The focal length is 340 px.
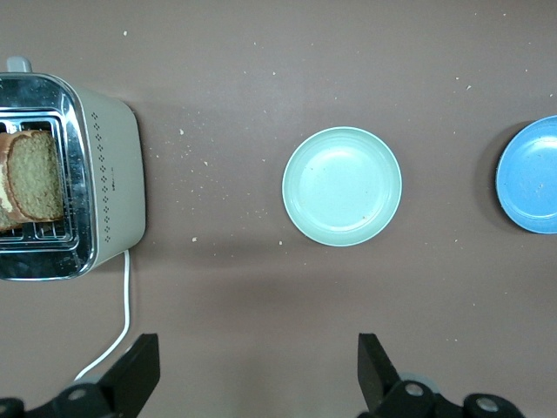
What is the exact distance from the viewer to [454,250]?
598 millimetres

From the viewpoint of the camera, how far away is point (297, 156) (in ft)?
1.83

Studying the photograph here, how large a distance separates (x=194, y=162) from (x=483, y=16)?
0.53 meters

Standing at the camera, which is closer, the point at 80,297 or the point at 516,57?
the point at 516,57

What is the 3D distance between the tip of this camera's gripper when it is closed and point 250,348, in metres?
0.50

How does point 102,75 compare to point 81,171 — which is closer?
point 81,171

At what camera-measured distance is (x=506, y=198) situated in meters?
0.57

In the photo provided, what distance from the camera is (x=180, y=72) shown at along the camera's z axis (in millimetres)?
548

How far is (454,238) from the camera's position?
1.950 feet

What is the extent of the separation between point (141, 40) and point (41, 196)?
306 millimetres

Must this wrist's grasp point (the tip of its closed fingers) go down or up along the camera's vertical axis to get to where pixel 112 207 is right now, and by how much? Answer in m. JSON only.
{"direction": "up", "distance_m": 0.069}

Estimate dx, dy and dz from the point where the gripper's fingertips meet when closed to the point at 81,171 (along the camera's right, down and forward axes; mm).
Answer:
(-226, -110, 232)

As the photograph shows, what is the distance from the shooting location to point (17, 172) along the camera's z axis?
14.12 inches

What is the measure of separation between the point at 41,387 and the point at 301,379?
49.3cm

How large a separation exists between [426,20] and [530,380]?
681mm

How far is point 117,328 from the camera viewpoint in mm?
616

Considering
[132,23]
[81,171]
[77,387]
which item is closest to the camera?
[77,387]

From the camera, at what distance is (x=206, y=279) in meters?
0.60

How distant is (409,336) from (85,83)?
0.72 m

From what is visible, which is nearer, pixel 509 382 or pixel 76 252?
pixel 76 252

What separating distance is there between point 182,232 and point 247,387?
0.32 m

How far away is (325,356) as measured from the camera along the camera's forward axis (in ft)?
2.06

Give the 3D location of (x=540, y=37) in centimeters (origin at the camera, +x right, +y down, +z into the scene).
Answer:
(42.0, -28.3, 54.3)

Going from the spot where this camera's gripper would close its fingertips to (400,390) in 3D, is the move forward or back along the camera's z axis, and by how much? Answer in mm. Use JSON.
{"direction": "back", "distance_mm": 60}

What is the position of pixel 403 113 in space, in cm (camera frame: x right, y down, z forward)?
(20.4, -16.5, 56.0)

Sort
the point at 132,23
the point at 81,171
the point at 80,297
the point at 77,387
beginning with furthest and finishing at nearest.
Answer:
the point at 80,297 > the point at 132,23 > the point at 81,171 > the point at 77,387

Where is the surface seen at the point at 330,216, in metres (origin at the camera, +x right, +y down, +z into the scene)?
(0.084, 0.006, 0.581)
